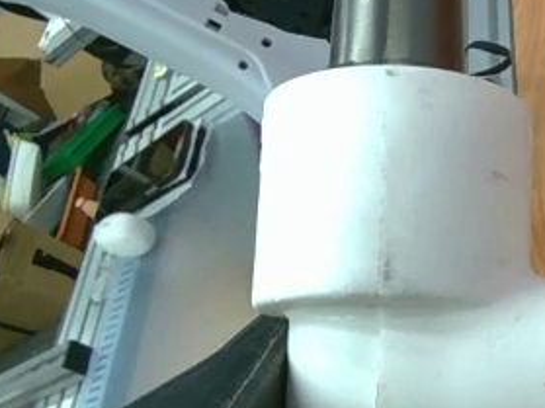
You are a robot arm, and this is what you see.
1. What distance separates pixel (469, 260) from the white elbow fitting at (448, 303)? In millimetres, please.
6 mm
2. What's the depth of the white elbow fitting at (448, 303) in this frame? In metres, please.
0.103 m
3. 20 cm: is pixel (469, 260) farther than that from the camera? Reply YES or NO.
NO
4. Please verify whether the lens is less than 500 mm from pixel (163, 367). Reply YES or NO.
NO
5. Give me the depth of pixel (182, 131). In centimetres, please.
93.2 cm
